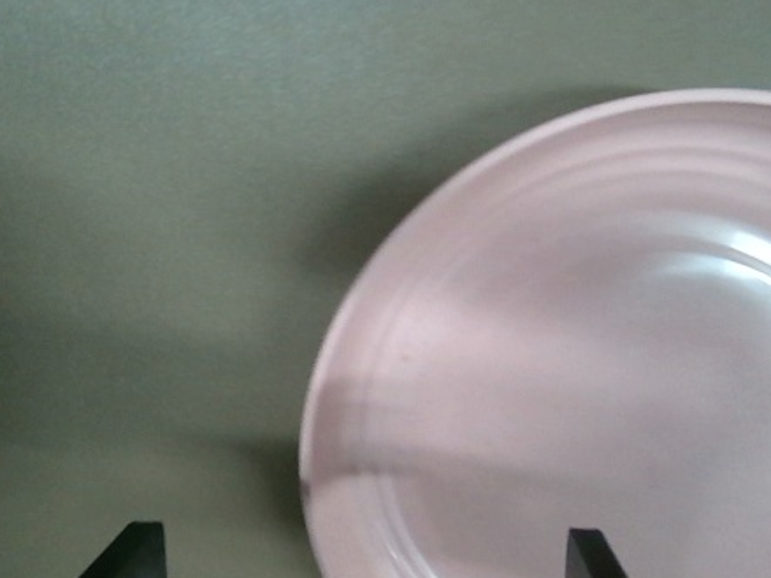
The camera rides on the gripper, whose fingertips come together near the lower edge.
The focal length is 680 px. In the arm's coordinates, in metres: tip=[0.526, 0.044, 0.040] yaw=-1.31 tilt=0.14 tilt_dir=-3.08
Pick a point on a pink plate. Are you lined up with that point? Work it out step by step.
Pink plate: at (668, 327)
Where the gripper would land: (378, 488)
Gap right in the image ≈ 0.084 m
Gap up in the image ≈ 0.047 m
Image right, in the arm's axes = (cos(yaw), sin(yaw)) = (cos(-1.31), sin(-1.31)) = (0.258, -0.966)
Image up, in the arm's axes = (-sin(yaw), cos(yaw)) = (0.966, 0.258)
Move = gap right × image right + gap up × image up = 0.084 × (0.258, -0.966) + 0.047 × (0.966, 0.258) = (0.067, -0.069) m
New position = tip + move = (0.526, 0.044) + (0.067, -0.069) = (0.593, -0.025) m
Distance to move = √(0.067² + (-0.069)²) = 0.096 m
Lined up (within 0.02 m)? 0.096 ≥ 0.02, so no
